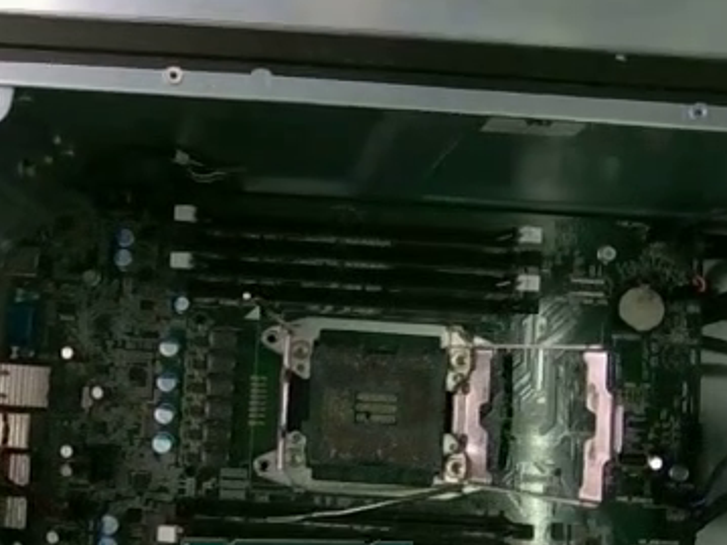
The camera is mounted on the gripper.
distance camera the spot at pixel (29, 217)
I need it in millimetres. Tell me briefly.
It's about 280 millimeters away.

Work out how far the spot at pixel (296, 203) is from the camera's viewpoint. I need it in millimetres. Tell me briefly.
Roughly 358 millimeters.

Is the spot at pixel (355, 73) or the spot at pixel (229, 375) the nearer one? Tell me briefly.
That would be the spot at pixel (355, 73).

The spot at pixel (5, 302) — depth (millimetres)? Tell me briefly.
About 320 millimeters.

Tell me the distance between the camera and the spot at pixel (574, 323). I need it in millimetres. Tell me briefly.
About 370 millimeters from the camera.

From where this photo was taken, how far away is the spot at pixel (333, 13) (millimetres)? Tell me briefly.
The depth is 396 millimeters.

I'm wondering how far the spot at pixel (229, 375) is from the spot at pixel (296, 203). I need it in millimetres. Tell me briefly.
Just about 81 millimeters.

